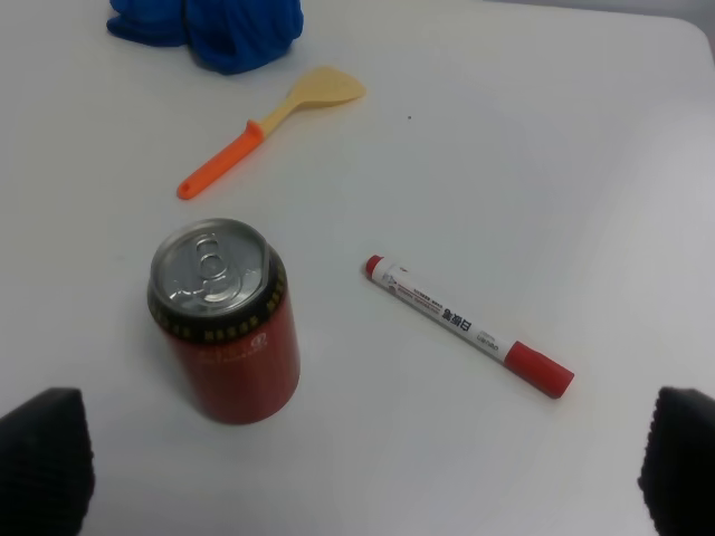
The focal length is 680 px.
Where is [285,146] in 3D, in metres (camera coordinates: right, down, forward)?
(-0.057, -0.093, 0.520)

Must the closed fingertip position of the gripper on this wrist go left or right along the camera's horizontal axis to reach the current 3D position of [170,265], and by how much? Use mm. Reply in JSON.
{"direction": "left", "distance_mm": 90}

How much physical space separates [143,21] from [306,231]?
0.25m

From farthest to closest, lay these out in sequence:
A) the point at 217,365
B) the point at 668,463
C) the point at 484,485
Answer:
the point at 484,485 → the point at 217,365 → the point at 668,463

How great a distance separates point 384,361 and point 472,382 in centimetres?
5.3

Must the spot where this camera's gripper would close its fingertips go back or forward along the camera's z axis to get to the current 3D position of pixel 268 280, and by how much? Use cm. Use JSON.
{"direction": "forward", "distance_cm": 19.4}

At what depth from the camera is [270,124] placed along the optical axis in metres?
0.52

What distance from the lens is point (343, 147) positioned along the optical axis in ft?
1.71

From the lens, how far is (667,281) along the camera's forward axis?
449 mm

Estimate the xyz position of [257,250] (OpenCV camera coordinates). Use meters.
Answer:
(-0.049, -0.009, 0.322)

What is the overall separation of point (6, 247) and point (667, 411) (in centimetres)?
44.9

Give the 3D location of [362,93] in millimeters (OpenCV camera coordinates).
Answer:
(2, -143, 554)

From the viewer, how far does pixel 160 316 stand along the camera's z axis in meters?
0.31

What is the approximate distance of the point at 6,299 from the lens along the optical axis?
434 millimetres

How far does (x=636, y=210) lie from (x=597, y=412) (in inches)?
6.43

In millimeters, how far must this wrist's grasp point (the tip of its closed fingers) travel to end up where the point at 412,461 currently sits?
270

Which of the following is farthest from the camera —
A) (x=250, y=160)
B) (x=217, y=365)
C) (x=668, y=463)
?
(x=250, y=160)

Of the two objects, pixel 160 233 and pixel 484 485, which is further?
pixel 160 233

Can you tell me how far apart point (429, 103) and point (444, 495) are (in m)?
0.32

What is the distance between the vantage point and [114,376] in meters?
0.40

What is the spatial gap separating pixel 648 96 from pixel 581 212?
0.15 m

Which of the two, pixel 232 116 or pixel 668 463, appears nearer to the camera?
pixel 668 463

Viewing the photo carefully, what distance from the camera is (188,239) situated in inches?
12.76

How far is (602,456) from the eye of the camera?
0.38 meters

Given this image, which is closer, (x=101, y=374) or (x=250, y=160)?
(x=101, y=374)

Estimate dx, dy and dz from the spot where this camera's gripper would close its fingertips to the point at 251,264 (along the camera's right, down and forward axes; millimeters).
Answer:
(-53, -32, 197)

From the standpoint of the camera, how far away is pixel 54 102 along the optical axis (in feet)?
1.77
